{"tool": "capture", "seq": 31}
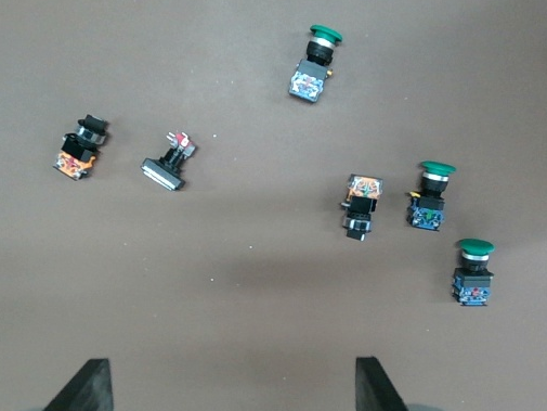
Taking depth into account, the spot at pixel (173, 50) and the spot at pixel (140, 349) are 40 cm apart.
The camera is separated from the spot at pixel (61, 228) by 54 cm.
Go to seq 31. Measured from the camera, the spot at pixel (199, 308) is 55 cm away.
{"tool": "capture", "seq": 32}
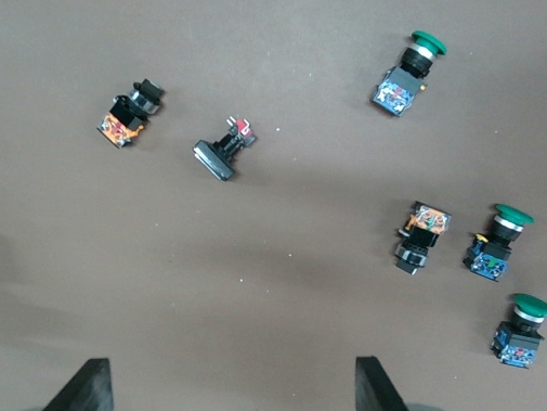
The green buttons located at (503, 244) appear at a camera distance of 46 cm.
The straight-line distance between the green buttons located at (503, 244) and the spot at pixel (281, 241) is 24 cm.
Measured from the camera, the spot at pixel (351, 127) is 46 cm away.
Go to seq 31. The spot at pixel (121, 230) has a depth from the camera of 54 cm.
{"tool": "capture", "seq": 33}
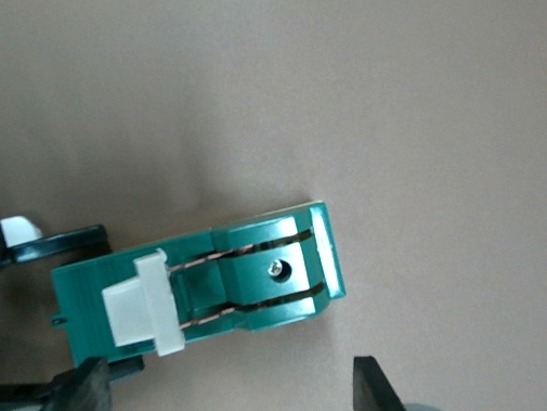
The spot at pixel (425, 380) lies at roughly 22 cm from the camera.
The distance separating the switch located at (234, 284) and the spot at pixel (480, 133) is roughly 15 cm.
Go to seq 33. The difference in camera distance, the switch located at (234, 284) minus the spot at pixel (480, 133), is -6 cm.
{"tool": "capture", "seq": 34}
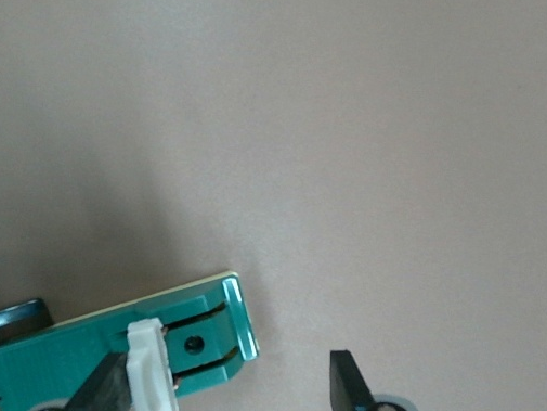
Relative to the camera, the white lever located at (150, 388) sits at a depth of 14 cm.
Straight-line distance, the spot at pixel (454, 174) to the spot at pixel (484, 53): 9 cm.
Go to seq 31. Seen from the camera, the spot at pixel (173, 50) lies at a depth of 50 cm.
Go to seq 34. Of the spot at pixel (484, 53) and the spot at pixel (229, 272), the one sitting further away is the spot at pixel (484, 53).
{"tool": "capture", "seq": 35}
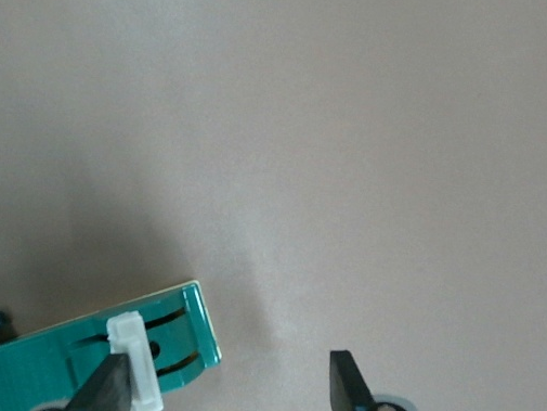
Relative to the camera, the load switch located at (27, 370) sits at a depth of 19 cm.
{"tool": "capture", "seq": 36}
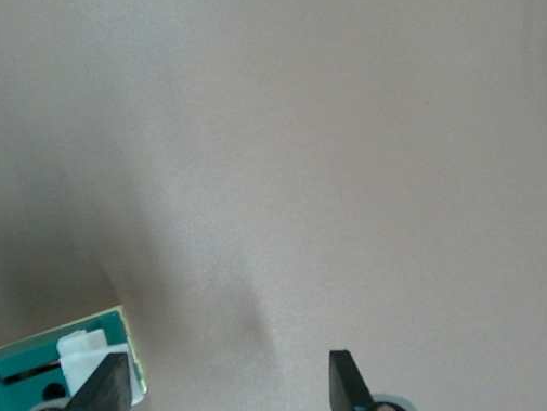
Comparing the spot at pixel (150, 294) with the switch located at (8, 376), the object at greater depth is the spot at pixel (150, 294).
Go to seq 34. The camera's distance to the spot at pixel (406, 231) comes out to 26 cm.
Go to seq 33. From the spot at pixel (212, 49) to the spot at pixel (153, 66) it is 3 cm.
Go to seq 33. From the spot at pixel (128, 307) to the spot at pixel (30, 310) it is 7 cm.
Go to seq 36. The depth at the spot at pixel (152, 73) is 24 cm.
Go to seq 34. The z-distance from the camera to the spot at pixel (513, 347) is 27 cm.
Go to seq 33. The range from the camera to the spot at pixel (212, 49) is 21 cm.
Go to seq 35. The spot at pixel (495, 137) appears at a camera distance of 29 cm.
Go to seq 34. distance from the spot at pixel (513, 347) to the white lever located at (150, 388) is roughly 24 cm
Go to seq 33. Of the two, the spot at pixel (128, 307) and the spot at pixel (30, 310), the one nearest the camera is the spot at pixel (128, 307).
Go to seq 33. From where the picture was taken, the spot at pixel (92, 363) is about 14 cm away.
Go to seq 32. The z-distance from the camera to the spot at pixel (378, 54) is 45 cm.
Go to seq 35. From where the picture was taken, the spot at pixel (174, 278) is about 24 cm away.
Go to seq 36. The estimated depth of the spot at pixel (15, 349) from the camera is 18 cm.
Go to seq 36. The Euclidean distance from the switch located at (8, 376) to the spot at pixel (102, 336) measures 4 cm.
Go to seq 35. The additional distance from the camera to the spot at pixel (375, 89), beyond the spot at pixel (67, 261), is 5 cm.
